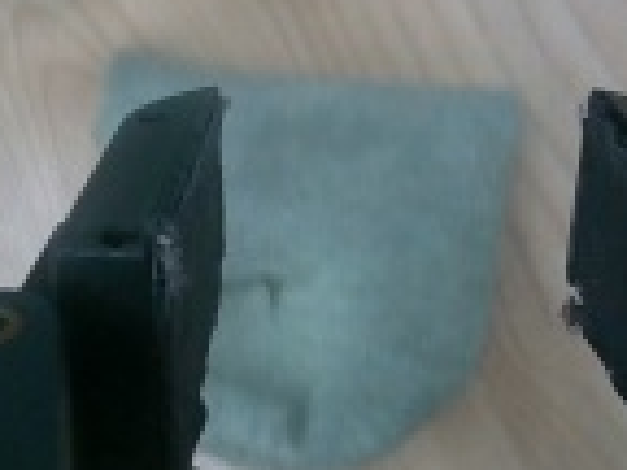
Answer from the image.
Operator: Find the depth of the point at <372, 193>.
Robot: 18.8 cm
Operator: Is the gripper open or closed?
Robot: It is open.
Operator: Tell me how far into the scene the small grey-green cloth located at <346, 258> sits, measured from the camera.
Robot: 18.7 cm
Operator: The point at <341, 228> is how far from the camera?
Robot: 18.8 cm
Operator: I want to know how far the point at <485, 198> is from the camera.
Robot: 18.8 cm
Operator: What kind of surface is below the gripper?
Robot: It is a light surface with a wood-grain look.
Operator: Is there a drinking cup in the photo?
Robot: No, there isn't.
